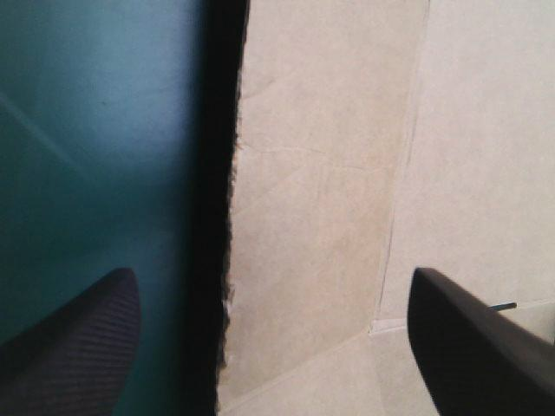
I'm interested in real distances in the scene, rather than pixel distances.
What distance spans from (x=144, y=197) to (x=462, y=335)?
0.373 ft

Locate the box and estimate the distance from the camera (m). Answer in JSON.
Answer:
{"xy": [321, 174], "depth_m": 0.187}

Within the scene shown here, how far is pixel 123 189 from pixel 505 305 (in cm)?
23.9

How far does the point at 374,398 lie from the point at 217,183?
0.153 metres

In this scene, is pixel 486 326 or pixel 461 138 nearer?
pixel 486 326

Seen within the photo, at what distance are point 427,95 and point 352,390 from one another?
0.508 feet

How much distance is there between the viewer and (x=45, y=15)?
0.444 feet

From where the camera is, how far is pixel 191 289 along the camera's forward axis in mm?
174

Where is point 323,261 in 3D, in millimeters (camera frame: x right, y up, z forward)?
(22, -34, 195)

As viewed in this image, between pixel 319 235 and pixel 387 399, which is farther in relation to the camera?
pixel 387 399

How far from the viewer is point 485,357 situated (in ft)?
0.269

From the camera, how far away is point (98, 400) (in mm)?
95

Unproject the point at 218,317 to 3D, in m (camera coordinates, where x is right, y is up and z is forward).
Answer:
(-0.023, -0.056, 0.182)

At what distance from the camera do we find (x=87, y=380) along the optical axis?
0.295 ft

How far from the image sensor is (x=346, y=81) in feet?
0.607

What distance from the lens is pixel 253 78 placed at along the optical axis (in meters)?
0.163

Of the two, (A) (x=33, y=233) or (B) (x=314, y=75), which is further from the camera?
(B) (x=314, y=75)

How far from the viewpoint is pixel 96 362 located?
9.4cm
